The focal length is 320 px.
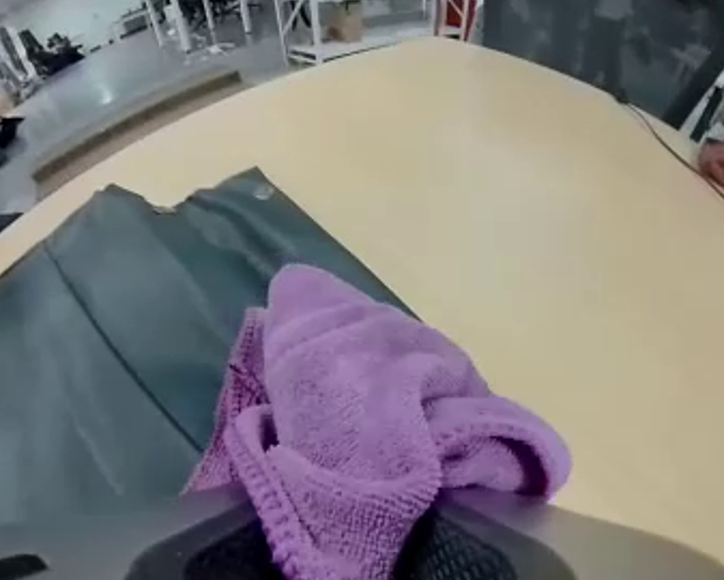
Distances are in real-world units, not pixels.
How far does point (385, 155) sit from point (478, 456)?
301 millimetres

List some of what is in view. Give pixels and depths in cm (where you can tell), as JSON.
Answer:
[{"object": "dark backpack", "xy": [80, 359]}, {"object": "cloth", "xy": [344, 424], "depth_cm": 8.1}]

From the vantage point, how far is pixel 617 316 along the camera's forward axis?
0.20m

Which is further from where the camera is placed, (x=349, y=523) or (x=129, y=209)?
(x=129, y=209)

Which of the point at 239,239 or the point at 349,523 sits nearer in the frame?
the point at 349,523

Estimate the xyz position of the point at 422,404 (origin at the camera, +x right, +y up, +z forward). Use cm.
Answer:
(1.7, -3.2, 8.7)

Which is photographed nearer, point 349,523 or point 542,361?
point 349,523

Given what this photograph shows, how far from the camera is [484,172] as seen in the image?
298 mm

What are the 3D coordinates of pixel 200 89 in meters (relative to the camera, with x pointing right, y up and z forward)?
(-1.332, 1.700, 2.363)

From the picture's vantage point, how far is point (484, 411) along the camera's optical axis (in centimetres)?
8.3

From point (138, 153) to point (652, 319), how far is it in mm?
573

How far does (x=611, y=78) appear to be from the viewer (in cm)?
49.2

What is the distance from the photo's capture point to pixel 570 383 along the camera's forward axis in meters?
0.17

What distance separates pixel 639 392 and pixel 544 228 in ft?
0.48

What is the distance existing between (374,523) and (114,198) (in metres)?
0.29

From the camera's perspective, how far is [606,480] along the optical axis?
13.4 centimetres

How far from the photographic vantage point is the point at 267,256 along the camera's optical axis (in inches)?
8.65

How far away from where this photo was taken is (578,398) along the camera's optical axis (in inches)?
6.47
